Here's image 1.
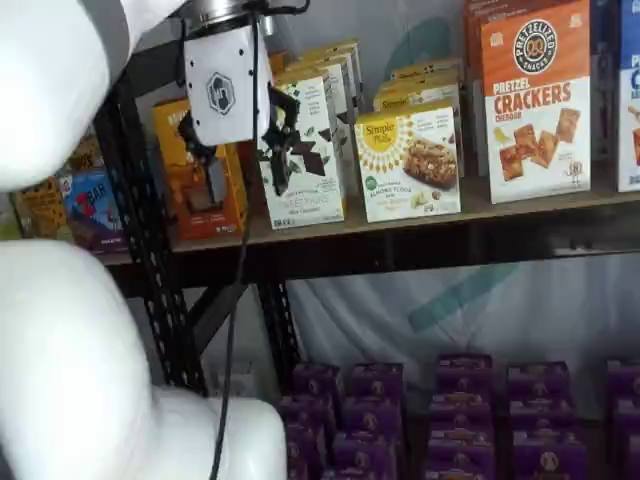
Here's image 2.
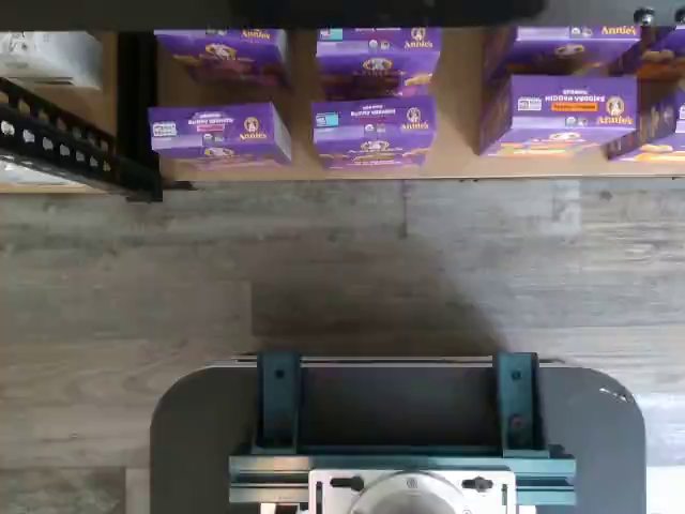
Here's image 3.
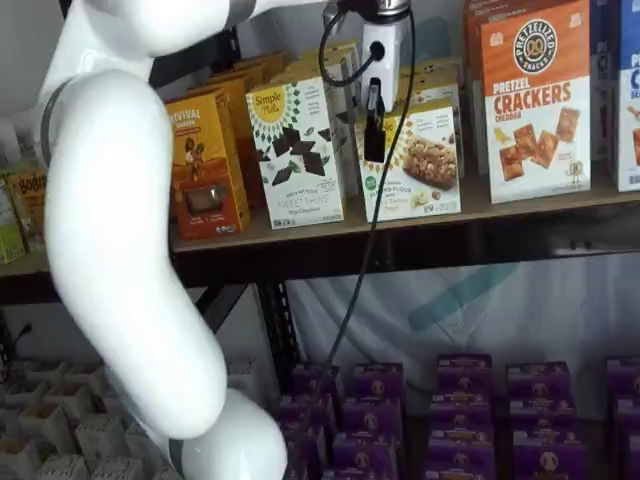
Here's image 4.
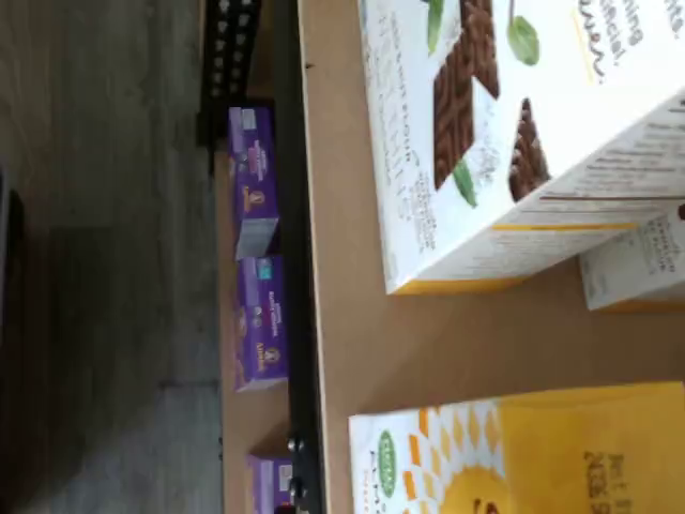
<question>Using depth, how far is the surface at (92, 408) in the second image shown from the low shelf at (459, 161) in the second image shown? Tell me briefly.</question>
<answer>Roughly 26.8 inches.</answer>
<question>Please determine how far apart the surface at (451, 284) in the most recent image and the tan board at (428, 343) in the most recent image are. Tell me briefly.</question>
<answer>Somewhere around 1.1 inches.</answer>
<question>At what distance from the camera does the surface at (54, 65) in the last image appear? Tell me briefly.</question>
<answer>40.0 inches, roughly.</answer>
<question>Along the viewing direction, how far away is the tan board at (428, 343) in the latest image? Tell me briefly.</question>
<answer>Estimated at 10.5 inches.</answer>
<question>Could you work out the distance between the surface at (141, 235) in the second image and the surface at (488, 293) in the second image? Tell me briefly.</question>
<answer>roughly 21.6 inches</answer>
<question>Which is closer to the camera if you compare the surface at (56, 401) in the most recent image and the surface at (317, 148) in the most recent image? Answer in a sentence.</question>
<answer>That's the surface at (317, 148) in the most recent image.</answer>
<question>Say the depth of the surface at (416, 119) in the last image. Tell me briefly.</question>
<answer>Estimated at 8.8 inches.</answer>
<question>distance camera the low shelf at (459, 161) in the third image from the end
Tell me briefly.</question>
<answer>About 36.4 inches from the camera.</answer>
